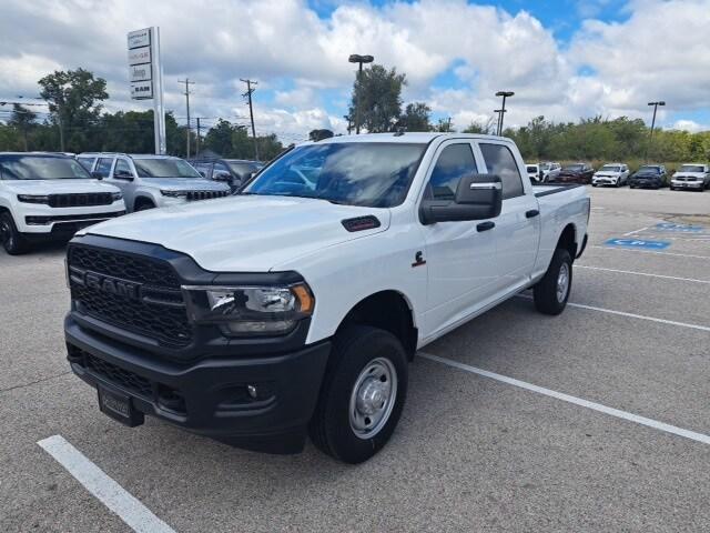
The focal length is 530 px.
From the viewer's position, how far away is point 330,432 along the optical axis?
108 inches

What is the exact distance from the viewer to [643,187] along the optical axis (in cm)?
3781

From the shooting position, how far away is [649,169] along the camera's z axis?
3816 cm

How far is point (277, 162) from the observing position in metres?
4.56

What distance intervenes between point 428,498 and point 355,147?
2.52m

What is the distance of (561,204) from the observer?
572 cm

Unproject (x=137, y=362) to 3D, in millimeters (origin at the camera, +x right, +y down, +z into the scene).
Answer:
(-1058, 466, 2557)

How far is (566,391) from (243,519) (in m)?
2.63

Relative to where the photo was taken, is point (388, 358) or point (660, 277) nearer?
point (388, 358)

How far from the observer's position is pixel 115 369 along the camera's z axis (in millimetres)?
2777

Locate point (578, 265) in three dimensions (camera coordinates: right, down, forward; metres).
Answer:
(3.92, -0.01, 9.23)

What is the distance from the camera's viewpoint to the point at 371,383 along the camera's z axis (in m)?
3.04

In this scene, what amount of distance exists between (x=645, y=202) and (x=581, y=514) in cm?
2670

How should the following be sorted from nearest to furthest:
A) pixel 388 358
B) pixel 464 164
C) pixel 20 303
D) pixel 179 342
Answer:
1. pixel 179 342
2. pixel 388 358
3. pixel 464 164
4. pixel 20 303

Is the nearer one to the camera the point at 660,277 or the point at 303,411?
the point at 303,411

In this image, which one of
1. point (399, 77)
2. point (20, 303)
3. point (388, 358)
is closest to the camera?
point (388, 358)

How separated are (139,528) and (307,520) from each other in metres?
0.80

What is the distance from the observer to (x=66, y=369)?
4352 mm

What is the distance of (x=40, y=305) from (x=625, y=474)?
6.12m

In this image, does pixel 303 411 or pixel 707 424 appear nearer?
pixel 303 411

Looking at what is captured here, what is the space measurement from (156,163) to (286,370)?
1070cm

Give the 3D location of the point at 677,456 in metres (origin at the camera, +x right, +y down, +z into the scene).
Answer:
(1.92, 1.14, 3.14)

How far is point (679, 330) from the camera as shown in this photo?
18.3 ft
